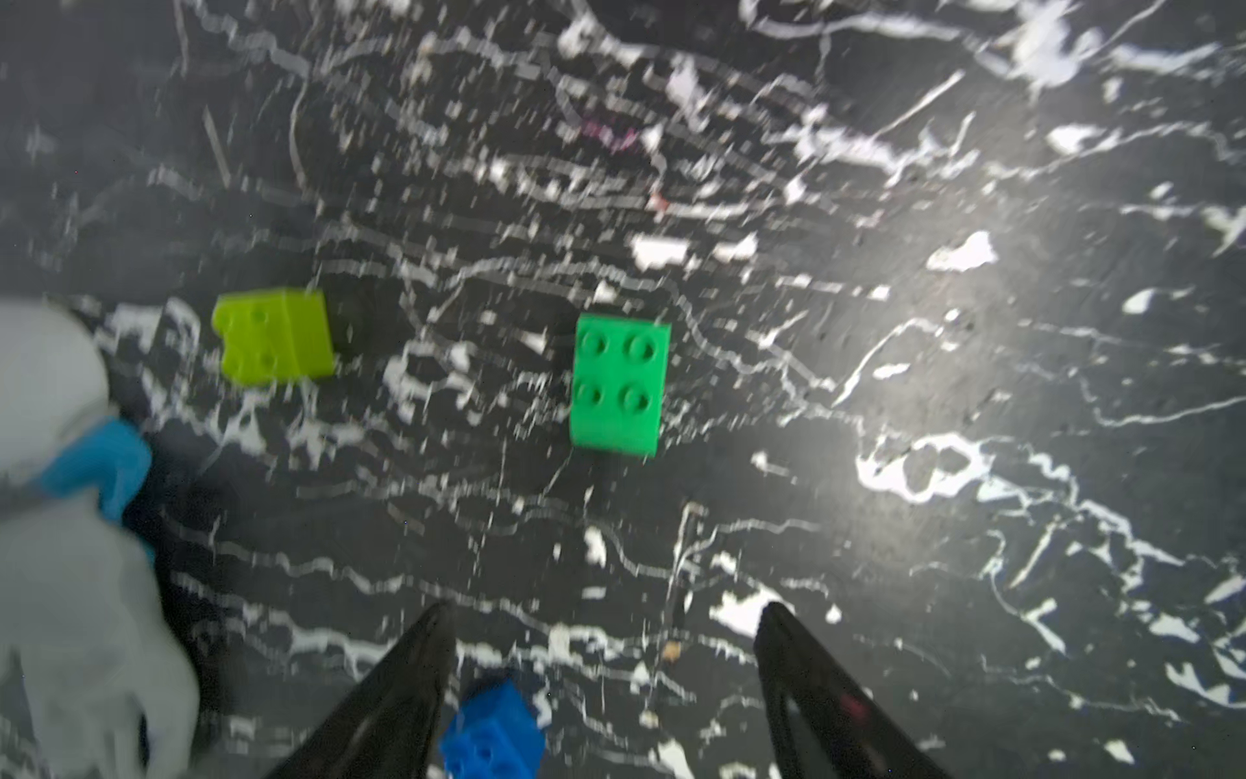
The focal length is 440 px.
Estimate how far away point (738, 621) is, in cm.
17.7
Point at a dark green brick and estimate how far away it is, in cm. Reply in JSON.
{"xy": [618, 382], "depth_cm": 14.8}
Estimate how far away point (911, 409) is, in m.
0.154
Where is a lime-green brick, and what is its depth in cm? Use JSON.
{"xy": [273, 337], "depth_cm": 16.7}
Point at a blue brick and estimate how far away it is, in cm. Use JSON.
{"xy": [492, 732], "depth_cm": 18.0}
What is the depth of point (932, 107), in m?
0.139
